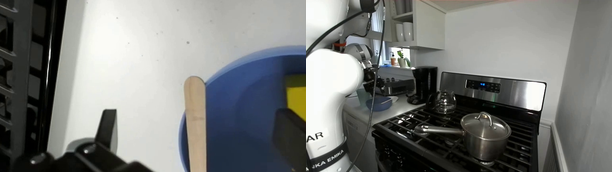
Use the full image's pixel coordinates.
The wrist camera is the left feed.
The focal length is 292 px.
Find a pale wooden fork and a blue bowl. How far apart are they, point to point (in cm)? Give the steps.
Pale wooden fork: at (194, 95), depth ≈ 22.3 cm
Blue bowl: at (243, 114), depth ≈ 28.9 cm
Gap in the image plane ≈ 6.4 cm
Depth gap = 28.9 - 22.3 = 6.6 cm
Total distance = √(gap in the image plane² + depth gap²) = √(6.4² + 6.6²) = 9.2 cm
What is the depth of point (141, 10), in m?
0.288
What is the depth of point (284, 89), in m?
0.262
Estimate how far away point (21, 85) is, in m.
0.344
